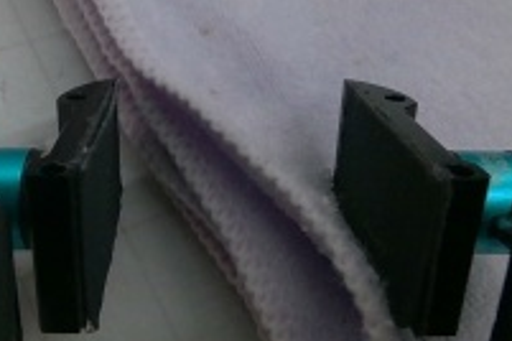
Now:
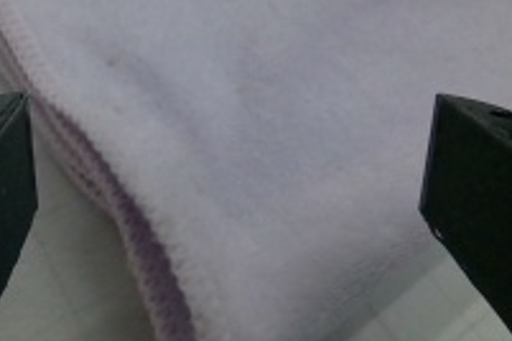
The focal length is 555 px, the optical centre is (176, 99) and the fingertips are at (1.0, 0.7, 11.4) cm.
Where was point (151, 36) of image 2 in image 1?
[251, 1]
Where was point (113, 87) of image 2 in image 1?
[208, 63]
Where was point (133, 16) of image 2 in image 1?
out of view
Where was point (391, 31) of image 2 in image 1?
out of view
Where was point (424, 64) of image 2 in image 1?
out of view
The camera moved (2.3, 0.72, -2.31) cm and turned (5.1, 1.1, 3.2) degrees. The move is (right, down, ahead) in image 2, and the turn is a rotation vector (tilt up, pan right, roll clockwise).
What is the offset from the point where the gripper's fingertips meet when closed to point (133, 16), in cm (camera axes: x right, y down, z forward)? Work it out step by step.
Match in image 1: out of view, so can't triangulate
Depth ≈ 15.7 cm
Right of the camera = (x - centre x) × depth / focal length = (133 - 176) × 15.7 / 555 = -1.2 cm
Down from the camera = (y - centre y) × depth / focal length = (16 - 99) × 15.7 / 555 = -2.3 cm
From the fingertips = (right, down, depth) - fingertips = (-1.2, -2.3, 15.7) - (1.0, 0.7, 11.4) = (-2.2, -3.0, 4.3) cm
Would the fingertips close on that exact spot? no
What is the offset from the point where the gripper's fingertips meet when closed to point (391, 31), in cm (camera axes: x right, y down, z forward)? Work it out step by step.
Match in image 1: out of view, so can't triangulate
Depth ≈ 17.7 cm
Right of the camera = (x - centre x) × depth / focal length = (391 - 176) × 17.7 / 555 = 6.9 cm
Down from the camera = (y - centre y) × depth / focal length = (31 - 99) × 17.7 / 555 = -2.2 cm
From the fingertips = (right, down, depth) - fingertips = (6.9, -2.2, 17.7) - (1.0, 0.7, 11.4) = (5.9, -2.9, 6.3) cm
Would the fingertips close on that exact spot? no
